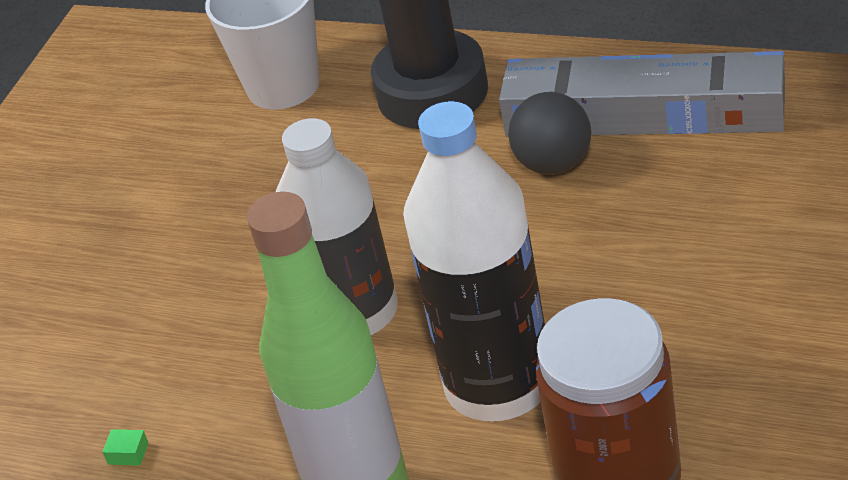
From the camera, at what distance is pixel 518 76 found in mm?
1259

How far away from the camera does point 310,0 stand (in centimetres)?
129.0

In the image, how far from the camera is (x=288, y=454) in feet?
3.552

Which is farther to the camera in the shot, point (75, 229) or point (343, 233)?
point (75, 229)

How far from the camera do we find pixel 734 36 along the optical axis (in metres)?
2.690

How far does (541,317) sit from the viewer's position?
105.3 cm

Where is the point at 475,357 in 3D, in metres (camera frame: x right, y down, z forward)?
(0.030, 0.068, 1.038)

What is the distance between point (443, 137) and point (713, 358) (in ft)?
0.813

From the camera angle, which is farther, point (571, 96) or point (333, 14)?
point (333, 14)

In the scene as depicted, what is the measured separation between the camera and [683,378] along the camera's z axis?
3.527ft

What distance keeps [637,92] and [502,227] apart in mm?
281

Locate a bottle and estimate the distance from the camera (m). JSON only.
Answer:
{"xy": [474, 270], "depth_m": 0.989}

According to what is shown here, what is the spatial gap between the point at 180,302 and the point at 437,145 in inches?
12.27

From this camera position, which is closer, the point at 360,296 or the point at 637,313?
the point at 637,313

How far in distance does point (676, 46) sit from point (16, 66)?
1.850 m

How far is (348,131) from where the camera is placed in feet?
4.272

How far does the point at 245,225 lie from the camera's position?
4.082 ft

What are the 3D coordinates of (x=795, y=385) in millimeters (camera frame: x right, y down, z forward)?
(220, 86, 1057)
